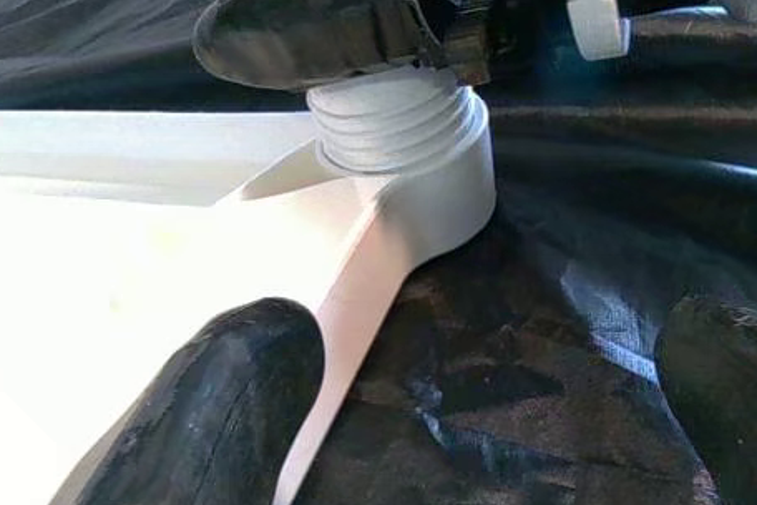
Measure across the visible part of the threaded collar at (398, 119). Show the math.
Physical size ≈ 4.5 cm
Opposite edges: (323, 136), (474, 104)
Apparent size = √((474 − 323)² + (136 − 104)²) = 154 px
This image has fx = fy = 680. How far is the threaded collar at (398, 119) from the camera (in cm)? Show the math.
Depth = focal length × physical size / apparent size = 680 × 4.5 / 154 = 19.9 cm
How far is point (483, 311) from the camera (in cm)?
19.1
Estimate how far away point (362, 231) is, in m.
0.177
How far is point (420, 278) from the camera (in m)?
0.208
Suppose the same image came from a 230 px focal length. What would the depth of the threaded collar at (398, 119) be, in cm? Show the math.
Depth = focal length × physical size / apparent size = 230 × 4.5 / 154 = 6.7 cm
